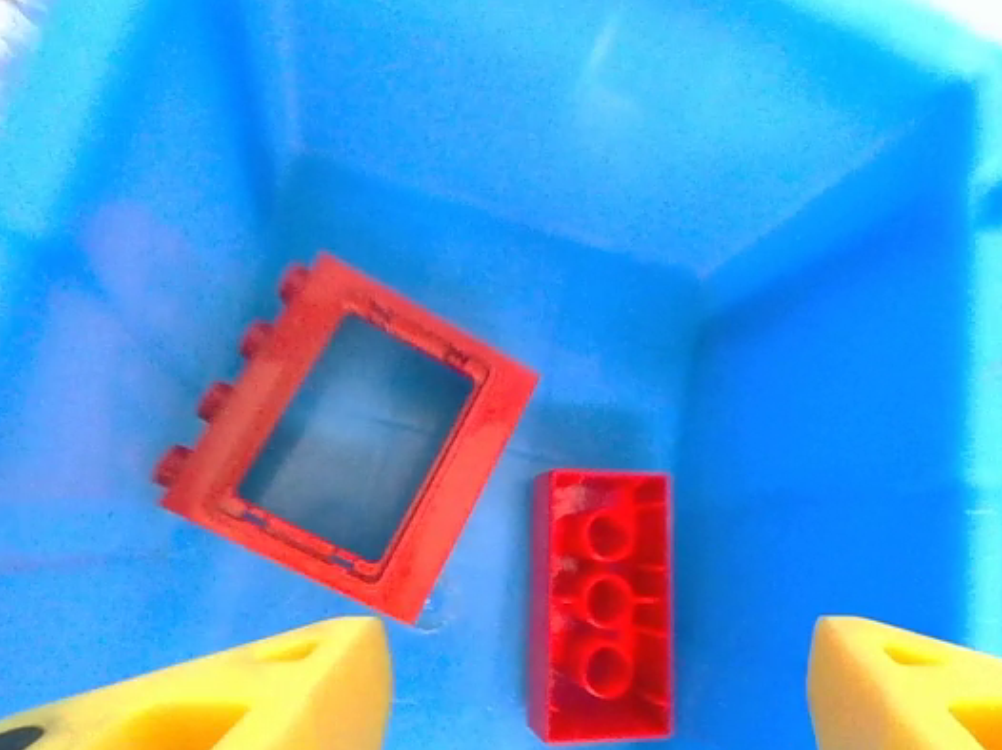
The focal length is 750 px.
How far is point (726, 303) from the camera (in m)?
0.215
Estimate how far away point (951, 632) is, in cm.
11.5
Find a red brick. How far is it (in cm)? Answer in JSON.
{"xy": [599, 602], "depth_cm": 18.8}
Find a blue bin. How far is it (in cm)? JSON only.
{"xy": [827, 398], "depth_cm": 16.0}
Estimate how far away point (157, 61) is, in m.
0.103
